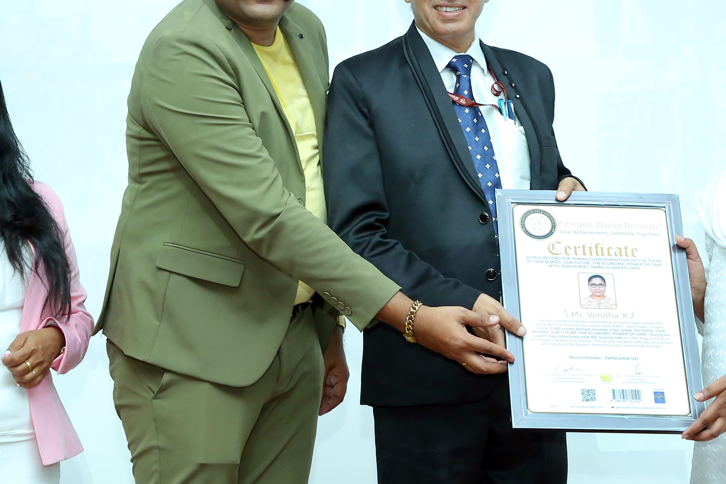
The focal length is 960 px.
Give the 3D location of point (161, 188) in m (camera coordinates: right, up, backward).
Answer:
(-0.42, 0.11, -2.02)

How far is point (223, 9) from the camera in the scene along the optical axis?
6.78ft

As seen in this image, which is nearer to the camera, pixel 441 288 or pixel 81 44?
pixel 441 288

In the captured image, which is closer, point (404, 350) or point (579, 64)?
point (404, 350)

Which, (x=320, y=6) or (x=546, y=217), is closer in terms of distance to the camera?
(x=546, y=217)

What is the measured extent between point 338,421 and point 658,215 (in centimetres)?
170

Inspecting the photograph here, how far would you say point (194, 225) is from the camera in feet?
6.52

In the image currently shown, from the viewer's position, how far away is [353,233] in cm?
199

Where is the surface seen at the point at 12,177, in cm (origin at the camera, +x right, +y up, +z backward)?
(-76, 14, -209)

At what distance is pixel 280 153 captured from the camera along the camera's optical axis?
2.02m

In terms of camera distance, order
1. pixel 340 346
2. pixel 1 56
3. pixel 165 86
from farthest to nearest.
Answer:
pixel 1 56 → pixel 340 346 → pixel 165 86

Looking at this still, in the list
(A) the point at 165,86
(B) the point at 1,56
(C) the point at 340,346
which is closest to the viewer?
(A) the point at 165,86

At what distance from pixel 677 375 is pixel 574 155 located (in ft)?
5.29

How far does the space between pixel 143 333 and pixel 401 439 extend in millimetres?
576

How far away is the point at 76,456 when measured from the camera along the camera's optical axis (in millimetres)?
3490

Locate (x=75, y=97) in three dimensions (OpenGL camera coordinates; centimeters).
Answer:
(-101, 51, -339)

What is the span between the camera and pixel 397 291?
191 centimetres

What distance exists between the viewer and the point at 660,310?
2010 mm

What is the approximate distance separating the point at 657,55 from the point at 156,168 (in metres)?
2.11

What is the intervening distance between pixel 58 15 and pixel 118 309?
5.62 ft

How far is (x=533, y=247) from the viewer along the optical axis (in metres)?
1.98

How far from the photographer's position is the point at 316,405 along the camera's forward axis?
7.16 ft

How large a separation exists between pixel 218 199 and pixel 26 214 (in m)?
0.46
